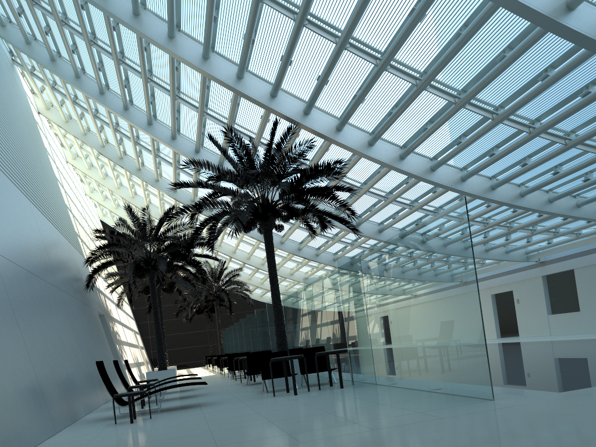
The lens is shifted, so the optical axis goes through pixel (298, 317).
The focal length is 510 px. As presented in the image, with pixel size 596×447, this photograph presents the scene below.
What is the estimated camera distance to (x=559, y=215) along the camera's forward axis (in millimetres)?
15062

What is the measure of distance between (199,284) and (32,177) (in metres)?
15.7

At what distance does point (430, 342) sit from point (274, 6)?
24.8 feet

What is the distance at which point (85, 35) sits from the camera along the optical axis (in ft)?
48.7

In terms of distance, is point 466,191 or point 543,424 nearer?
point 543,424

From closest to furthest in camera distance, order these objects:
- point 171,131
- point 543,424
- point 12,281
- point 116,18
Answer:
point 543,424, point 12,281, point 116,18, point 171,131

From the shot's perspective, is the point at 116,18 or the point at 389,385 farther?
the point at 116,18

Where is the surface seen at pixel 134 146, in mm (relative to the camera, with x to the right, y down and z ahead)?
(-6906, -7257, 21465)

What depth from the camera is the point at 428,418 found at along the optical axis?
5.77 metres

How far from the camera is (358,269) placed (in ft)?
34.0

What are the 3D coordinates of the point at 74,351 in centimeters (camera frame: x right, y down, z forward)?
(-549, 83, 1246)

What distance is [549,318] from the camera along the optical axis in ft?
72.2

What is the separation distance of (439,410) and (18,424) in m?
5.62

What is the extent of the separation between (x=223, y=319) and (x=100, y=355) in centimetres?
2670

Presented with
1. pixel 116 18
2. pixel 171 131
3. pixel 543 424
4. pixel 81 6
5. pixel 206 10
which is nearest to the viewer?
pixel 543 424

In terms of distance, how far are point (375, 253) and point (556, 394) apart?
13.8 feet

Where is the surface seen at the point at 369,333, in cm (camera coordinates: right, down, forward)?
(146, 32, 1030)

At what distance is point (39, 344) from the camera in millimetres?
9509

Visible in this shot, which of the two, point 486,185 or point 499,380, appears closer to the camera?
point 499,380

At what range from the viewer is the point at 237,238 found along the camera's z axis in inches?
1111

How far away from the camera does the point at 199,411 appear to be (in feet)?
30.4

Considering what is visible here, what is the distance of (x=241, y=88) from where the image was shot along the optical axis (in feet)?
42.7

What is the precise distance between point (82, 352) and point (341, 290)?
757 cm
